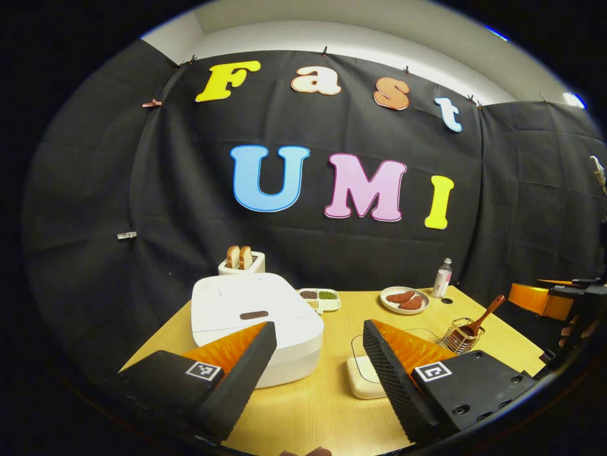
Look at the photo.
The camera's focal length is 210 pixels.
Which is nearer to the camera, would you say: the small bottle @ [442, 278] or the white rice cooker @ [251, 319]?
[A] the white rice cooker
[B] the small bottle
A
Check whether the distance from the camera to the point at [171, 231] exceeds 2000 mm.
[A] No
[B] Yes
A
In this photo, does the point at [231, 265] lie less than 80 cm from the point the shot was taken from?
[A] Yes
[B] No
A
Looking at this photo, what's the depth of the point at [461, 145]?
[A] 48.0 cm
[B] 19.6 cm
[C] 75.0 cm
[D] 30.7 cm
C
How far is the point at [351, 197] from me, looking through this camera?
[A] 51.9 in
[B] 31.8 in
B
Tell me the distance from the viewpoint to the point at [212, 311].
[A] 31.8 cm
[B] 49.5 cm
A
